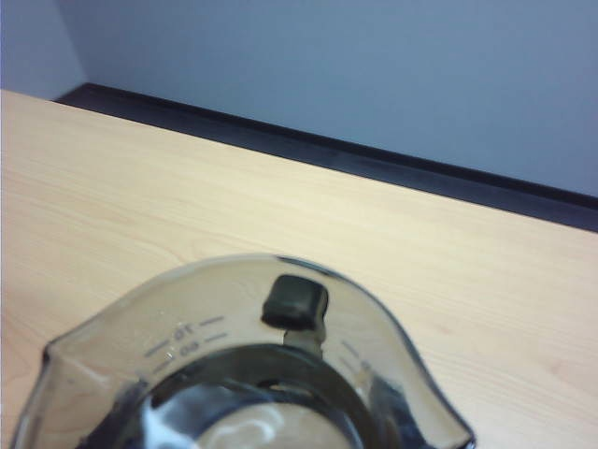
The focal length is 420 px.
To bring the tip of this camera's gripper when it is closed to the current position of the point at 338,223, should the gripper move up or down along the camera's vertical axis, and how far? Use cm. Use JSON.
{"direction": "up", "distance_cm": 3.7}

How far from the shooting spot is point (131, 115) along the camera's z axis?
2.179m

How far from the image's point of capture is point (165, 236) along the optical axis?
0.492 meters

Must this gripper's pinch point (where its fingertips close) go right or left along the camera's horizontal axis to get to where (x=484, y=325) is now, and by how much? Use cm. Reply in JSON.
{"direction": "right", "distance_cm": 17.6}

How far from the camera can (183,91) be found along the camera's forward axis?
206.6 centimetres

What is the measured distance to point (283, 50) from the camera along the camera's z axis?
1703 mm

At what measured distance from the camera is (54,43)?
2.125 meters

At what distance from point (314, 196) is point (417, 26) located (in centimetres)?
118.2

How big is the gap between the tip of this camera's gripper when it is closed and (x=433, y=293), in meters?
0.359

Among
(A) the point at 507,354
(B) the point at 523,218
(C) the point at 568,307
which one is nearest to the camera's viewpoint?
(A) the point at 507,354

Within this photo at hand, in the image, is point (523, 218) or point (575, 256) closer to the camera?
point (575, 256)

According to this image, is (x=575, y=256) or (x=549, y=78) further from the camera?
(x=549, y=78)

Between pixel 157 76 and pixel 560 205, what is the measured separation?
74.09 inches

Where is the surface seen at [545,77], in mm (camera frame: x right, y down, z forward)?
(799, -484, 1416)

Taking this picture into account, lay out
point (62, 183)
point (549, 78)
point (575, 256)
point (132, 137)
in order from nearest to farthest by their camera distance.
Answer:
point (575, 256) → point (62, 183) → point (132, 137) → point (549, 78)

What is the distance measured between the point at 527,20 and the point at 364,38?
0.526 meters

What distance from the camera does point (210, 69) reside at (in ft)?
6.255

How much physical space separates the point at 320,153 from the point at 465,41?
0.766m

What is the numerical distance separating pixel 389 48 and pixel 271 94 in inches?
21.99

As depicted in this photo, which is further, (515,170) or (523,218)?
(515,170)

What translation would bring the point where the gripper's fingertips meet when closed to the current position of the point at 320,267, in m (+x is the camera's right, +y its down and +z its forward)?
(0.026, 0.011, 0.357)

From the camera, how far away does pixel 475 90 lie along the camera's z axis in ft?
5.044

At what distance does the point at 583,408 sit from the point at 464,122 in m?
1.459

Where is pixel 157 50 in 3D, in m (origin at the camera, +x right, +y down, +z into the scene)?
(-0.675, -0.790, 1.961)

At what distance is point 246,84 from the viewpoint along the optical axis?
6.184 ft

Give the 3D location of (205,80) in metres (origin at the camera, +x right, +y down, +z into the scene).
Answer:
(-0.458, -0.656, 1.967)

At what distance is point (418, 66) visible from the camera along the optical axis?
5.109 feet
